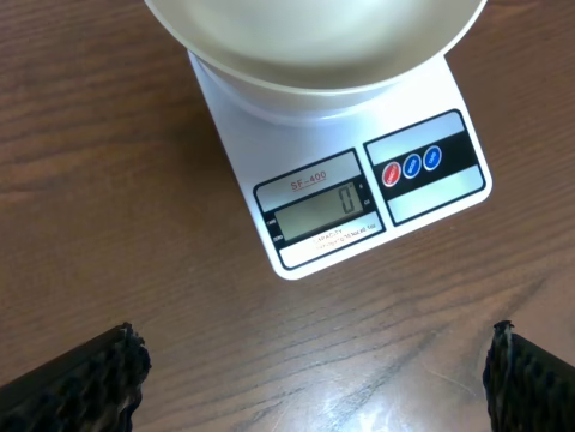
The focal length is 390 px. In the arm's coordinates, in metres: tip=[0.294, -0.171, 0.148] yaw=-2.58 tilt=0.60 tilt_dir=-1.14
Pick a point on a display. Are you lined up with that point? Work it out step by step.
Display: pixel (333, 205)
Going straight down, the gripper lands at: (296, 302)
Gap right in the image ≈ 0.021 m
Gap up in the image ≈ 0.059 m
Image right, in the arm's axes = (cos(yaw), sin(yaw)) = (cos(-2.58), sin(-2.58)) = (-0.846, -0.533)
Image up, in the arm's axes = (-sin(yaw), cos(yaw)) = (0.533, -0.846)
Move = gap right × image right + gap up × image up = 0.021 × (-0.846, -0.533) + 0.059 × (0.533, -0.846) = (0.014, -0.061) m
Goal = tip + move = (0.294, -0.171) + (0.014, -0.061) = (0.308, -0.232) m
Distance to move = √(0.014² + (-0.061)²) = 0.063 m
Lined up (within 0.02 m)? 0.063 ≥ 0.02, so no
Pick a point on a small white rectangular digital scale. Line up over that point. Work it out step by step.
Small white rectangular digital scale: pixel (355, 178)
Going straight down, the gripper lands at: (296, 302)
Gap right in the image ≈ 0.034 m
Gap up in the image ≈ 0.077 m
Image right, in the arm's axes = (cos(yaw), sin(yaw)) = (cos(-2.58), sin(-2.58)) = (-0.846, -0.533)
Image up, in the arm's axes = (-sin(yaw), cos(yaw)) = (0.533, -0.846)
Move = gap right × image right + gap up × image up = 0.034 × (-0.846, -0.533) + 0.077 × (0.533, -0.846) = (0.012, -0.083) m
Goal = tip + move = (0.294, -0.171) + (0.012, -0.083) = (0.306, -0.254) m
Distance to move = √(0.012² + (-0.083)²) = 0.084 m
Lined up to begin with (within 0.02 m)? 0.084 ≥ 0.02, so no
